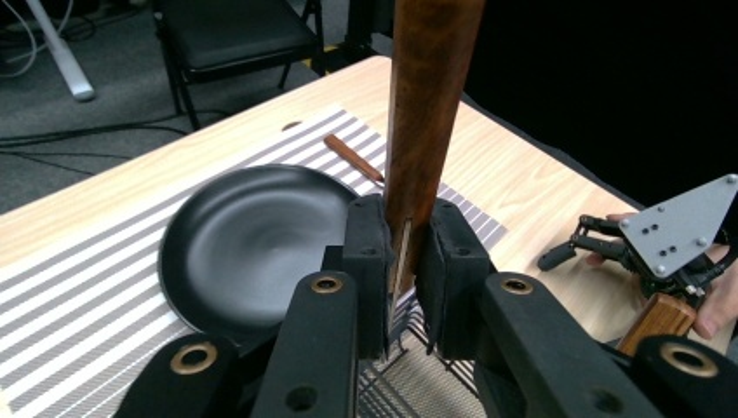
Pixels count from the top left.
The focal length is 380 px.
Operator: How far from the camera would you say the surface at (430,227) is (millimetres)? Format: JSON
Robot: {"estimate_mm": 92}
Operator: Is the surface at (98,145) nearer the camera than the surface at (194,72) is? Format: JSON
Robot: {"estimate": false}
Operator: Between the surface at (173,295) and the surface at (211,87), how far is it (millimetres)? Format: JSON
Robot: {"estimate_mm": 1440}
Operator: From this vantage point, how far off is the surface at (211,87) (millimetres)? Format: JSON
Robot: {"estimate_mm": 1555}
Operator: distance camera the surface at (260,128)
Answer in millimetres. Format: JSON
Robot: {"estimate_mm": 509}
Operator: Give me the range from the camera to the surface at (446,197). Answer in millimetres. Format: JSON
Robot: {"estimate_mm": 459}
